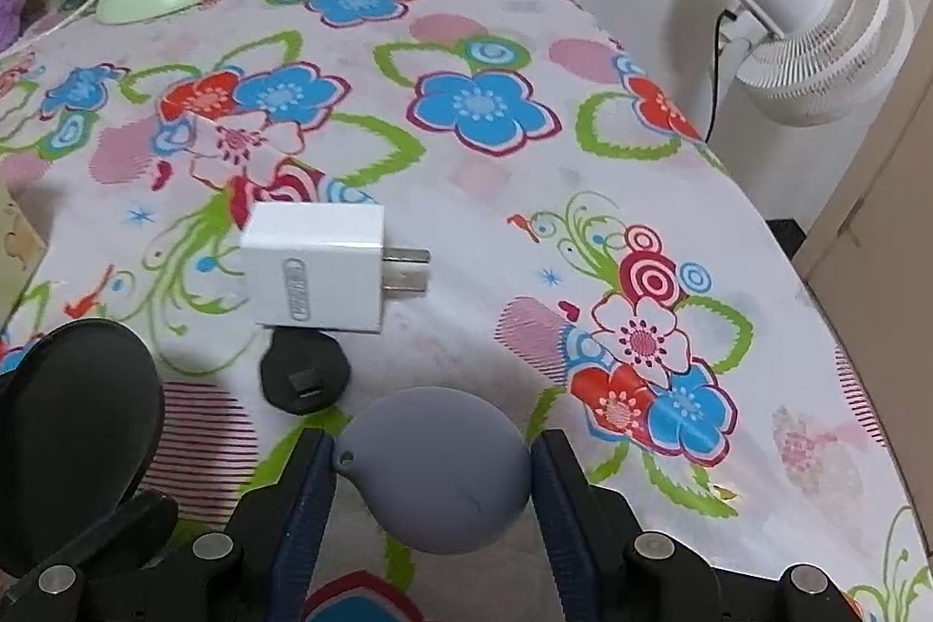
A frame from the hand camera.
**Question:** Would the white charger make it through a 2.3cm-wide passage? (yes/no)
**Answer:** No

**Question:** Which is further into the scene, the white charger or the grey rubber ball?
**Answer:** white charger

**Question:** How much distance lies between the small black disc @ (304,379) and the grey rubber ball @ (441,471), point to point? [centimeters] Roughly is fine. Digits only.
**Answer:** 8

